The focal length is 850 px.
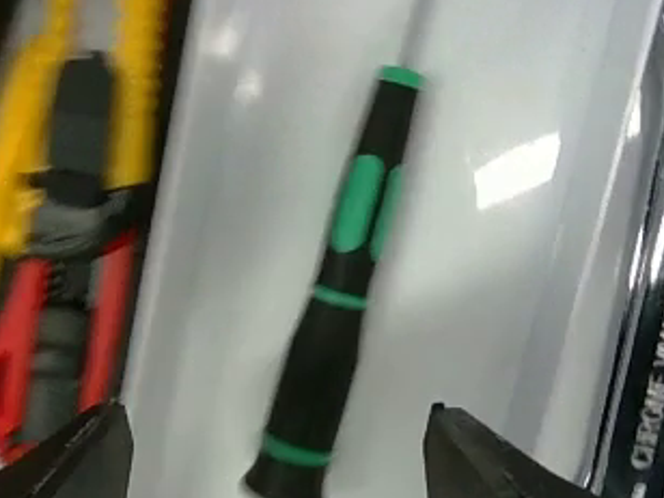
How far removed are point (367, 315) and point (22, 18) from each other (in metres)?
0.102

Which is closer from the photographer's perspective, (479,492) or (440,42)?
(479,492)

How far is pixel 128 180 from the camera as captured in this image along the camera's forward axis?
172 millimetres

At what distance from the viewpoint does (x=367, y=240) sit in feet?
0.598

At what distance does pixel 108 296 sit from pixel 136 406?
0.027 meters

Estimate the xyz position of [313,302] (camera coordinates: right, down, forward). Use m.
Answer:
(-0.004, 0.012, 0.183)

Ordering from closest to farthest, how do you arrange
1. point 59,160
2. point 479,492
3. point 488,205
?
point 479,492 → point 59,160 → point 488,205

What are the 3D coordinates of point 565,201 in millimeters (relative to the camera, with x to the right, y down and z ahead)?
(50, -10, 188)

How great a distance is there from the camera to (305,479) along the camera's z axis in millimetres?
183

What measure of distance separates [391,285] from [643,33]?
7.4 centimetres

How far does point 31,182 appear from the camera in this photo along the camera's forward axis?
0.174 meters

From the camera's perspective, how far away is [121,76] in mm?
171

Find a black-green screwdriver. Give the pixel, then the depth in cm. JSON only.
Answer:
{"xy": [339, 300], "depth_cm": 18.1}

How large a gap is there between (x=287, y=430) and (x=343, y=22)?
0.294 feet

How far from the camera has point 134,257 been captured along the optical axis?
0.601ft

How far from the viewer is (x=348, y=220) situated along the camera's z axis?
0.182 metres

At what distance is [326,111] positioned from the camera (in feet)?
0.628

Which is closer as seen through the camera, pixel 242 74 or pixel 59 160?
pixel 59 160
